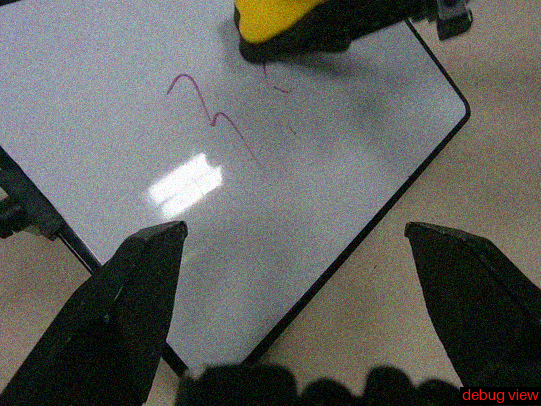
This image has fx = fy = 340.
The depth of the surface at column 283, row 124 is one hundred ninety-two millimetres.
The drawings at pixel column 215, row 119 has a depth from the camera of one hundred seventy-five millimetres.
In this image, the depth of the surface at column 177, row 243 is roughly ninety-eight millimetres.
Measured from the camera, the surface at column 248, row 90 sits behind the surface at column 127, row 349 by one hundred twenty-six millimetres.
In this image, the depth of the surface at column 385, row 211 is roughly two hundred six millimetres.
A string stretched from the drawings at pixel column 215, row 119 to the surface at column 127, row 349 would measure one hundred thirty-four millimetres.
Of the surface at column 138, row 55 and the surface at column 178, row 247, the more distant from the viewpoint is the surface at column 138, row 55.
